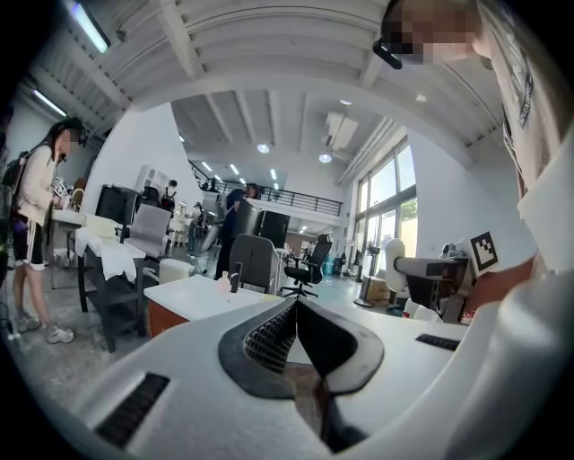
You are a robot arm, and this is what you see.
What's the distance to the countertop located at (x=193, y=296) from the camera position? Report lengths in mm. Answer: It's 527 mm away.
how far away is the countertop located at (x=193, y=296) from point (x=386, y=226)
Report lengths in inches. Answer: ~171 in
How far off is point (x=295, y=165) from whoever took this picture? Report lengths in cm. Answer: Roughly 656 cm from the viewpoint.
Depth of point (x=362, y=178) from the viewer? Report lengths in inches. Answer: I'd say 210 in.
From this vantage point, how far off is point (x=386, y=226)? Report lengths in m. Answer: About 3.45 m.
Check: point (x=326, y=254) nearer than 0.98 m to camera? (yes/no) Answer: no
